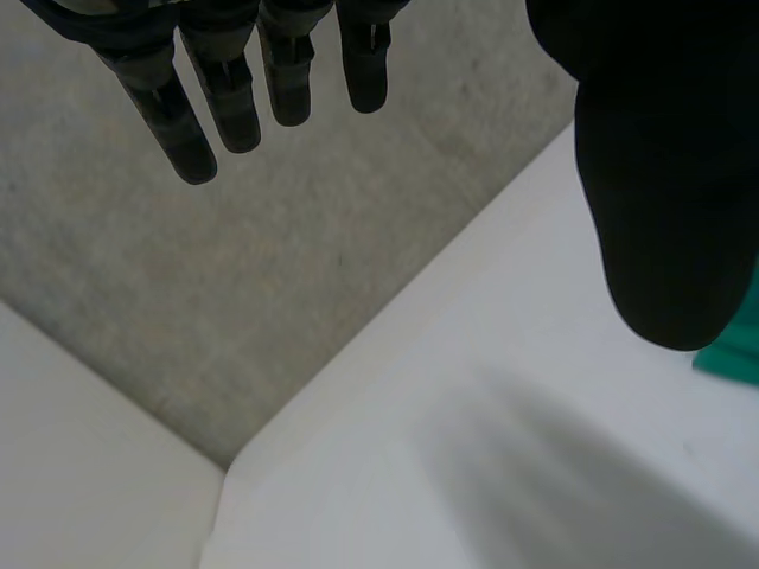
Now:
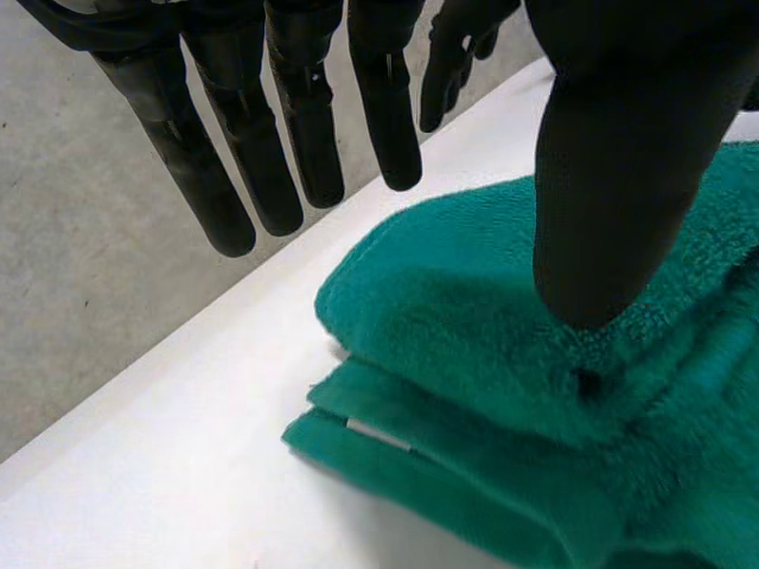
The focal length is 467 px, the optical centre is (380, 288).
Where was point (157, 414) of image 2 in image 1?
[449, 343]
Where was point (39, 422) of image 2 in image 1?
[315, 364]
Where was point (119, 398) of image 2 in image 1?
[389, 338]
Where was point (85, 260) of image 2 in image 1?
[336, 221]
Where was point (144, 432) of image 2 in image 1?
[444, 358]
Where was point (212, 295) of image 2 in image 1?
[442, 243]
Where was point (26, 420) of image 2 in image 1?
[306, 362]
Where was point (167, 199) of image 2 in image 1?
[397, 157]
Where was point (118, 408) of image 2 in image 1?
[394, 345]
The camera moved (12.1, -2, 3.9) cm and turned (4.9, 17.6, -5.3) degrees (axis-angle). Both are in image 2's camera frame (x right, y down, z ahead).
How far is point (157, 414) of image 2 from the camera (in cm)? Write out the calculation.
In image 1: (449, 343)
Lens distortion: small
With the camera's turn undone = (449, 343) rotated by (-4.9, -17.6, 5.3) degrees = (297, 384)
Disparity in x = 297 − 157 = 140 px
Pixels from centre = 297 − 380 = -83 px
Depth = (focal length × move right − pixels from centre × move ahead) / disparity = (467 × 12.1 − (-83) × 3.9) / 140 = (5650.7 − (-323.7)) / 140 = 5974.4 / 140 = 42.7 cm
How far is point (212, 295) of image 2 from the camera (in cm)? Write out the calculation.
In image 1: (442, 243)
Lens distortion: small
With the camera's turn undone = (442, 243) rotated by (-4.9, -17.6, 5.3) degrees = (300, 282)
Disparity in x = 300 − 212 = 88 px
Pixels from centre = 300 − 380 = -80 px
Depth = (focal length × move right − pixels from centre × move ahead) / disparity = (467 × 12.1 − (-80) × 3.9) / 88 = (5650.7 − (-312)) / 88 = 5962.7 / 88 = 67.8 cm
